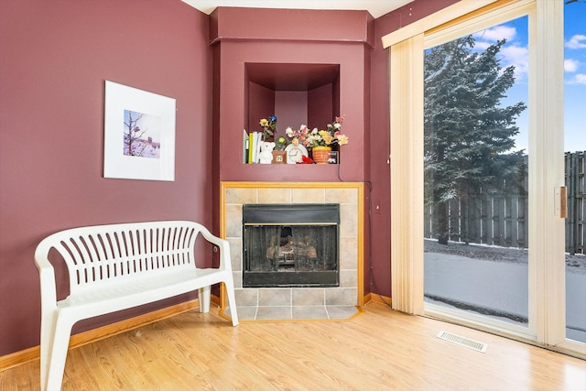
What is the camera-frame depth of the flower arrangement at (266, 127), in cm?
291.4
